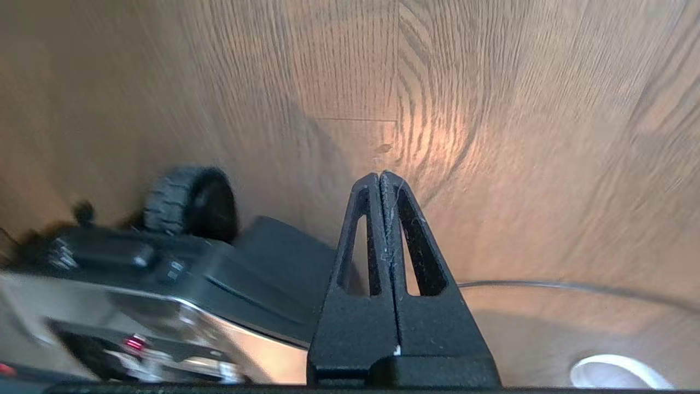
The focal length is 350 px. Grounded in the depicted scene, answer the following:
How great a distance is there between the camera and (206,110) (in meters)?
0.473

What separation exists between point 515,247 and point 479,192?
0.110 metres

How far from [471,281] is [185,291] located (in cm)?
42.4

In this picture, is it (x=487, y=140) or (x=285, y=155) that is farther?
(x=285, y=155)

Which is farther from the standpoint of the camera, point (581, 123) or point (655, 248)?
point (655, 248)

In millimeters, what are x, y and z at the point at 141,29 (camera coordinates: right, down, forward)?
(-250, -205, 420)

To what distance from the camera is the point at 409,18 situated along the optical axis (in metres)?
0.352

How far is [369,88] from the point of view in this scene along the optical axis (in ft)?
1.333

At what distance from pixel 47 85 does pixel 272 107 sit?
339 millimetres

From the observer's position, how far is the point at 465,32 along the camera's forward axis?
348 millimetres

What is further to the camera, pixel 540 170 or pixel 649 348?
pixel 649 348

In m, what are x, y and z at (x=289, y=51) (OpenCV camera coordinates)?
(-0.070, -0.169, 0.399)

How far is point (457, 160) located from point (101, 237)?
418mm

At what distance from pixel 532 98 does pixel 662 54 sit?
109 millimetres

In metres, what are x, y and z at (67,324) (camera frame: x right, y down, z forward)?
(-0.322, 0.141, 0.402)

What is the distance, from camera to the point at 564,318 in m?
0.572

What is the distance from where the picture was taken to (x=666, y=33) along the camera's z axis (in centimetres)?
31.3

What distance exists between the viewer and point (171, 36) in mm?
418

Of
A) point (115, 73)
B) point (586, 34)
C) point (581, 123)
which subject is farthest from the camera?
point (115, 73)

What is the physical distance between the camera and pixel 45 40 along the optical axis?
0.458 m

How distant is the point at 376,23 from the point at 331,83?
0.084 meters

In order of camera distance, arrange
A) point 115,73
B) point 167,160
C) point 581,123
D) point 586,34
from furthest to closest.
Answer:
point 167,160
point 115,73
point 581,123
point 586,34

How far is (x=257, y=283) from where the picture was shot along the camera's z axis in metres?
0.368
